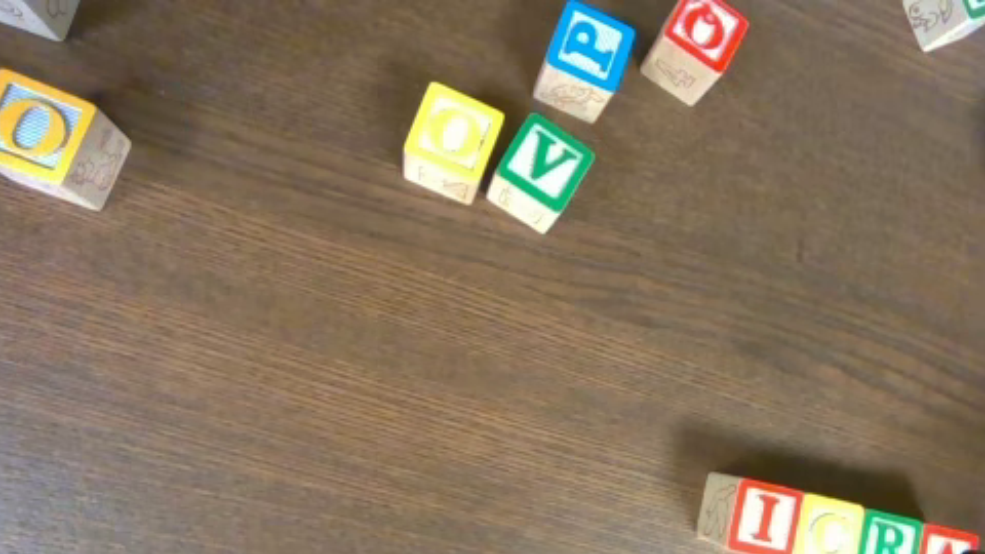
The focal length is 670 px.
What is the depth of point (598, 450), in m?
0.29
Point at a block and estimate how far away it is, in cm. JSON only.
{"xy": [37, 134], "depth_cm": 21.6}
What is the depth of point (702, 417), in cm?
30.0
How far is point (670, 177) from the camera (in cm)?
30.3
